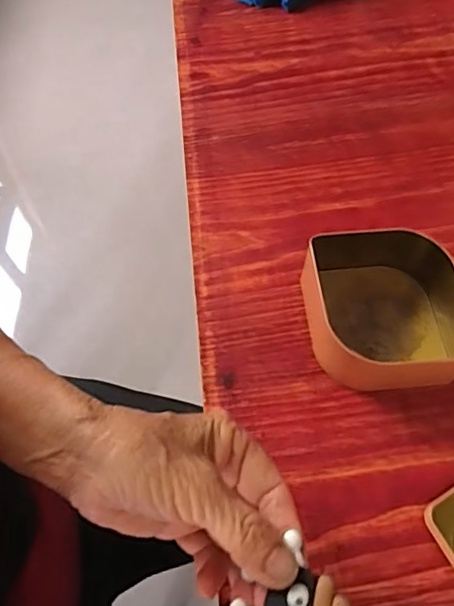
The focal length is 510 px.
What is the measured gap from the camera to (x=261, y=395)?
0.391m

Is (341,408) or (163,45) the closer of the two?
(341,408)

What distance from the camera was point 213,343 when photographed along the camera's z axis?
40.6cm

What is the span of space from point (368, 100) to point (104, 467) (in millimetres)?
421

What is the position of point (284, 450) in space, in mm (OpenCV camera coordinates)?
(39, 95, 376)

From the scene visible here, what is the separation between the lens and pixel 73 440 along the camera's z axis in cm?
26.7

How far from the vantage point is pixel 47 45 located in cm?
149.8

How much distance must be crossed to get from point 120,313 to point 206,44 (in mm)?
552

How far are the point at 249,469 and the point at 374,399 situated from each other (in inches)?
5.50

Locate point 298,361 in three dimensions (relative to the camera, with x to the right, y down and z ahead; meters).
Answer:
(0.052, 0.039, 0.399)

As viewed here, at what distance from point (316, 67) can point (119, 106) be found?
1.009 metres

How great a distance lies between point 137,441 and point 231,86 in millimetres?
386

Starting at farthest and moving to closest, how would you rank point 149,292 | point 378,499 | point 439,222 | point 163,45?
point 163,45 > point 149,292 > point 439,222 > point 378,499

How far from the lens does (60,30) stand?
58.25 inches

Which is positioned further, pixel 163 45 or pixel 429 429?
pixel 163 45

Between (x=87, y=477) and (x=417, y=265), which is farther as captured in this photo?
(x=417, y=265)

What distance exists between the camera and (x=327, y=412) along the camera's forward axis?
1.263ft

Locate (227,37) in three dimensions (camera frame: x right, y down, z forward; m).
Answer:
(0.002, -0.302, 0.539)

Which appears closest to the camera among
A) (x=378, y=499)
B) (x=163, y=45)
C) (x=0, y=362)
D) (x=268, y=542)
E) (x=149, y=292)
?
(x=268, y=542)

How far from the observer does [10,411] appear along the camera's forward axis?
28.6 centimetres

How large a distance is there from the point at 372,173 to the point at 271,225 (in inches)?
4.32

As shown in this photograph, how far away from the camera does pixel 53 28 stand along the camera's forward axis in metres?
1.517

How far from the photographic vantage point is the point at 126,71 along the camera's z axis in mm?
1316
